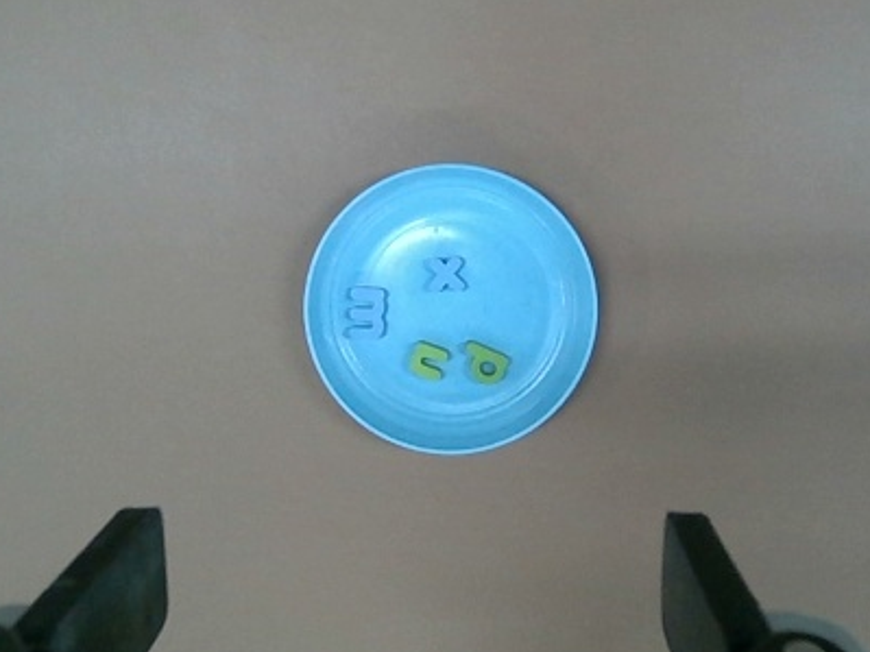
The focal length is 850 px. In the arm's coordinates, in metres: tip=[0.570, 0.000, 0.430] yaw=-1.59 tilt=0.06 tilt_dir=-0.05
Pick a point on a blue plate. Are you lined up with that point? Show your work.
Blue plate: pixel (452, 280)
Going straight down, the gripper lands at: (452, 309)
Error right in the image ~ 0.000 m
Error up in the image ~ 0.021 m
Image right, in the arm's axes = (cos(yaw), sin(yaw)) = (cos(-1.59), sin(-1.59)) = (-0.019, -1.000)
Image up, in the arm's axes = (-sin(yaw), cos(yaw)) = (1.000, -0.019)
Move = error right * image right + error up * image up = 0.000 * (-0.019, -1.000) + 0.021 * (1.000, -0.019) = (0.021, 0.000) m
New position = tip + move = (0.570, 0.000) + (0.021, 0.000) = (0.591, 0.000) m
Distance to move = sqrt(0.021**2 + 0.000**2) = 0.021 m
Lined up (within 0.02 m)? 0.021 >= 0.02, so no
